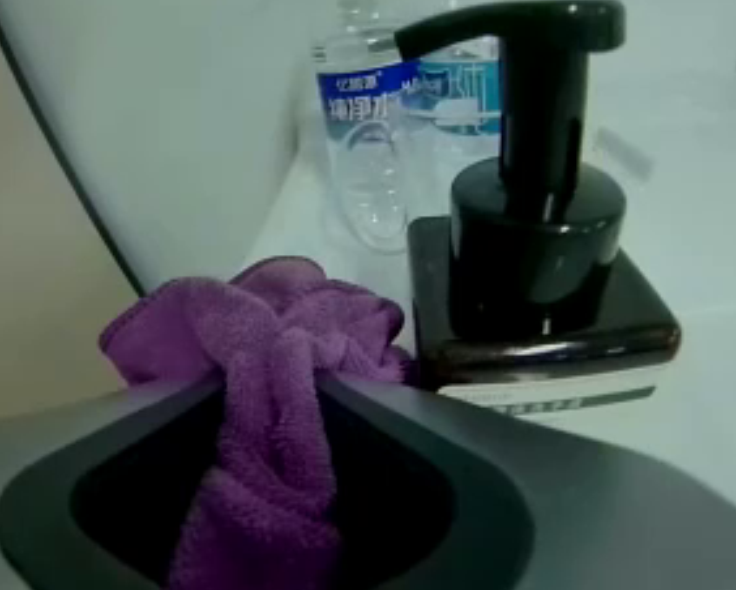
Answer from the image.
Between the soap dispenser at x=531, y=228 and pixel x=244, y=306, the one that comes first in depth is the soap dispenser at x=531, y=228.
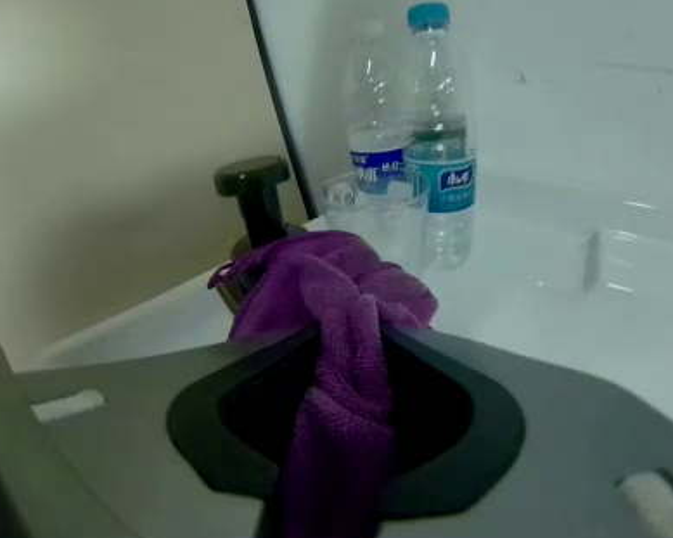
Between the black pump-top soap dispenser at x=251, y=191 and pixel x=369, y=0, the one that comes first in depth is the black pump-top soap dispenser at x=251, y=191.
